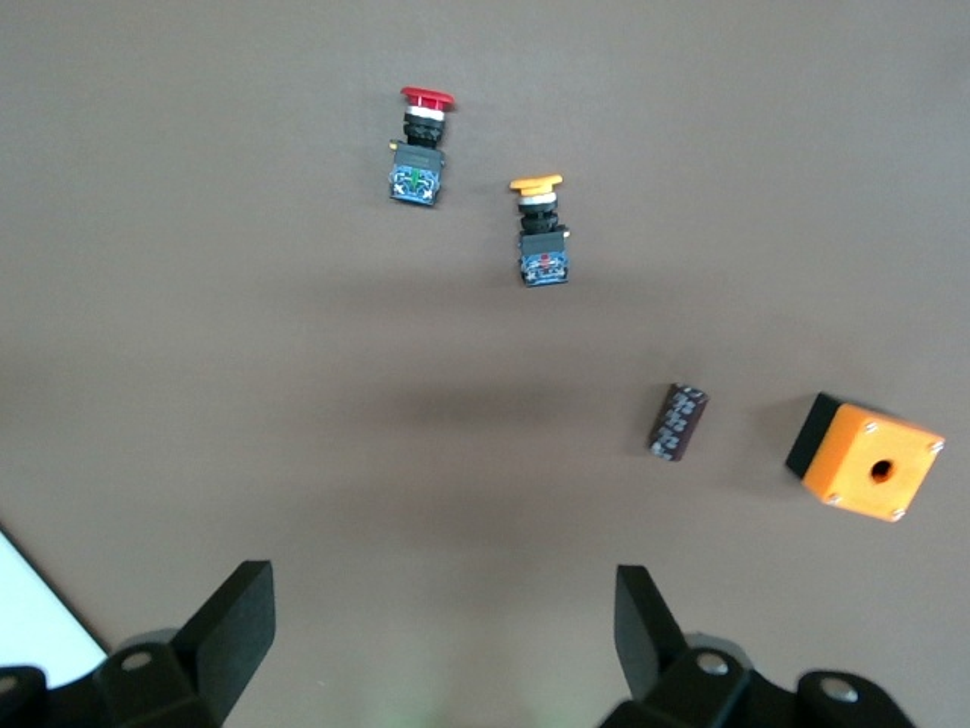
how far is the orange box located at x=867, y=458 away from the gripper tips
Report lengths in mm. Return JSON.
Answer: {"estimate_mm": 437}
